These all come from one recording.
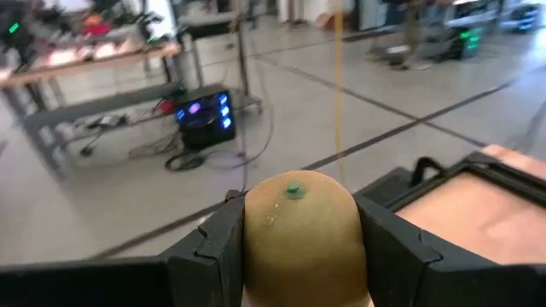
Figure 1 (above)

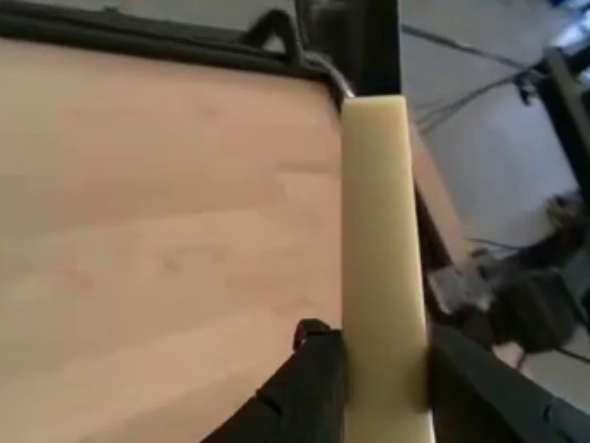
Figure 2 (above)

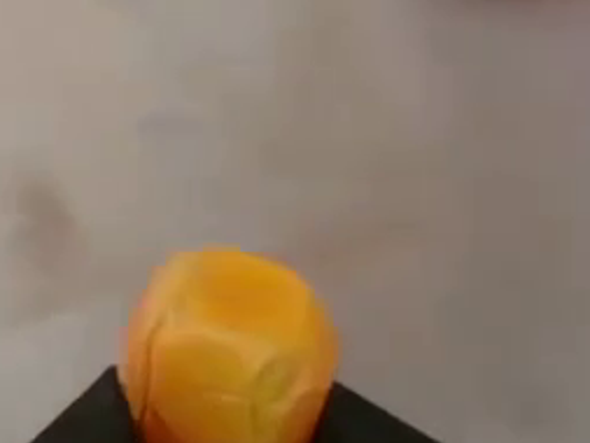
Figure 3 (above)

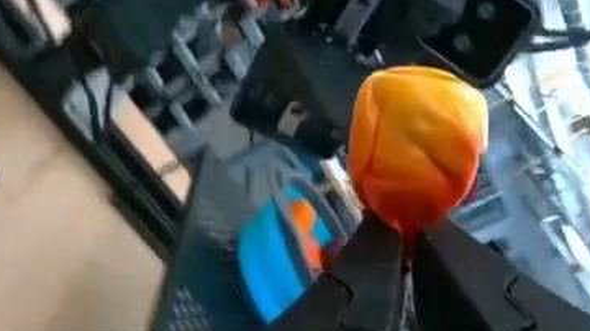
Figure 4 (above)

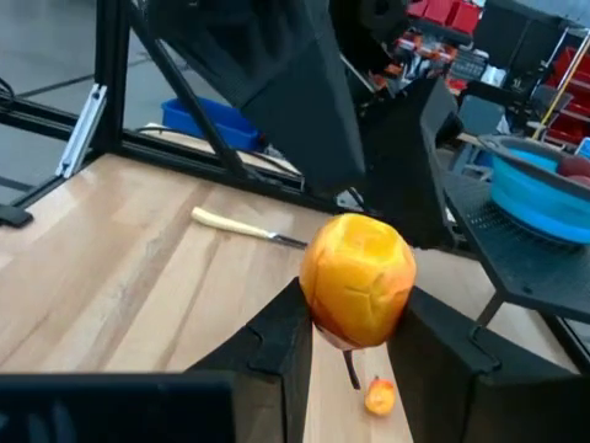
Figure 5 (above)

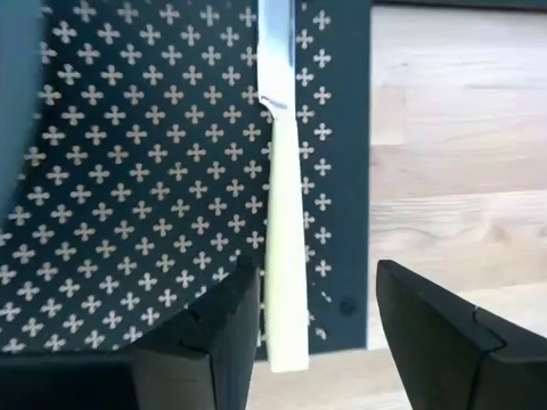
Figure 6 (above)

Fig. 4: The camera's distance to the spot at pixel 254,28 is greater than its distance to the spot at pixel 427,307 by 210 centimetres.
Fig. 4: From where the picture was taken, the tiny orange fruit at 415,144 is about 9 centimetres away.
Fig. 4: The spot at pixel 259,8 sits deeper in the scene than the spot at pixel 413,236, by 207 centimetres.
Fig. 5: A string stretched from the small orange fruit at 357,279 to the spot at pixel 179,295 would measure 37 centimetres.
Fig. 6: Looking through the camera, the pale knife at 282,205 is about 16 centimetres away.
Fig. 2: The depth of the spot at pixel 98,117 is 47 centimetres.
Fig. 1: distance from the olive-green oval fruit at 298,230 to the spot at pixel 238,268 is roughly 2 centimetres
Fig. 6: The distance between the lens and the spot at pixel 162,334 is 6 centimetres.
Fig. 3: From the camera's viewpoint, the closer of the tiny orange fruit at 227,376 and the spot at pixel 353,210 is the tiny orange fruit at 227,376.
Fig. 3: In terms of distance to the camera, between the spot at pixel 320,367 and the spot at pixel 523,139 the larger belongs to the spot at pixel 523,139.
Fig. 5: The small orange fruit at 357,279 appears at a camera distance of 8 centimetres.
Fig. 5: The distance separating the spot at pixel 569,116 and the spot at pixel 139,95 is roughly 443 centimetres.
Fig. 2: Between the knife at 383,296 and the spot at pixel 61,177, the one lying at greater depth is the spot at pixel 61,177.
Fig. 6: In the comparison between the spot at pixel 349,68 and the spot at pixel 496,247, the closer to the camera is the spot at pixel 349,68.
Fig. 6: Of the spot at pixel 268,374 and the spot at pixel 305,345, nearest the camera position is the spot at pixel 305,345.
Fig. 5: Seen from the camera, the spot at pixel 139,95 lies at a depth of 307 centimetres.
